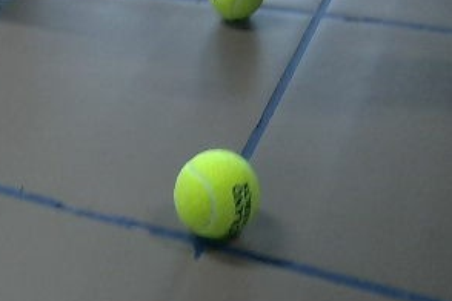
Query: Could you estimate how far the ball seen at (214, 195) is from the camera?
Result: 22.0in
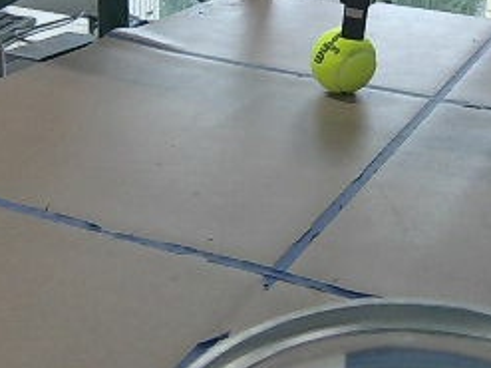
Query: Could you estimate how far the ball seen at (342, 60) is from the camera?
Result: 36.1in
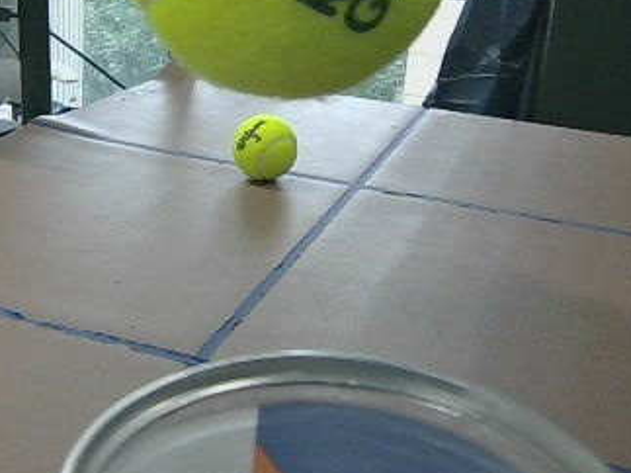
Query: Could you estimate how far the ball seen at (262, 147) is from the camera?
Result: 36.0in
